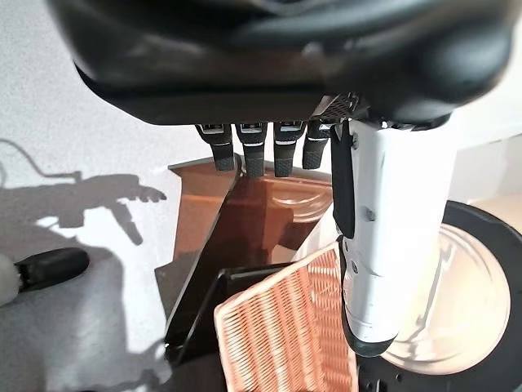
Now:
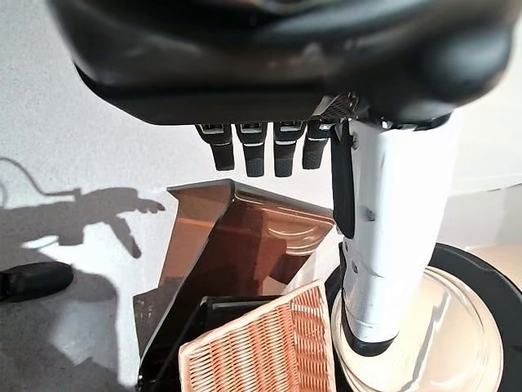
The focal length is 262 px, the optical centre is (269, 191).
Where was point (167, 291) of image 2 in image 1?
[182, 266]
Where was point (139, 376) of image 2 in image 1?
[166, 344]
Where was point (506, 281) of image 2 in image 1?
[512, 231]
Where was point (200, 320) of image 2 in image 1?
[219, 290]
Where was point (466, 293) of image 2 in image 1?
[472, 243]
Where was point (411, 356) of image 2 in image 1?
[420, 305]
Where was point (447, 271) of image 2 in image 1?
[452, 224]
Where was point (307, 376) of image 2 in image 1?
[325, 330]
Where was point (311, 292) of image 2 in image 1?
[327, 255]
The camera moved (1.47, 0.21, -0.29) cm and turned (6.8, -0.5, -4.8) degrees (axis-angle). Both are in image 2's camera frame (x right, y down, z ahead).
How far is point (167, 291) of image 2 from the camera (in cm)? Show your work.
Match in image 1: (182, 266)
Lens distortion: small
Without the rotation = (182, 266) rotated by (-6.8, 0.5, 4.8) degrees = (174, 293)
Shift in x = 174 - 167 = 7 px, too small to triangulate
Depth ≈ 61.7 cm
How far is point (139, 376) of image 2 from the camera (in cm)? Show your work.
Match in image 1: (166, 344)
Lens distortion: small
Without the rotation = (166, 344) rotated by (-6.8, 0.5, 4.8) degrees = (146, 378)
Shift in x = 146 - 139 = 7 px, too small to triangulate
Depth ≈ 54.4 cm
